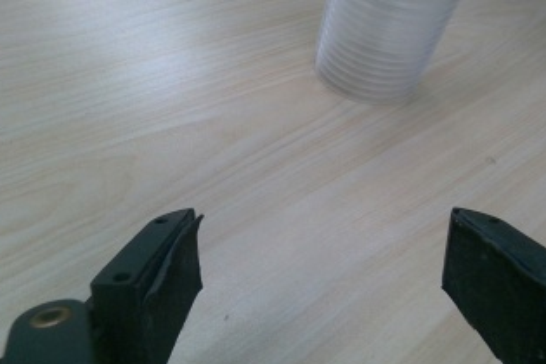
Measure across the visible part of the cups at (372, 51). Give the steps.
Physical size ≈ 6.7 cm
Endpoints: (318, 51), (432, 51)
Size in pixels = 432 - 318 = 114 px
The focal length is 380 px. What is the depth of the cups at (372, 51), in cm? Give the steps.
Depth = focal length × physical size / size in pixels = 380 × 6.7 / 114 = 22.3 cm
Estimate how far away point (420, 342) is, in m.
0.15
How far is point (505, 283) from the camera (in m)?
0.08
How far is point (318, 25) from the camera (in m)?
0.28
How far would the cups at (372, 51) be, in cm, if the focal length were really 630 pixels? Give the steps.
Depth = focal length × physical size / size in pixels = 630 × 6.7 / 114 = 37.0 cm
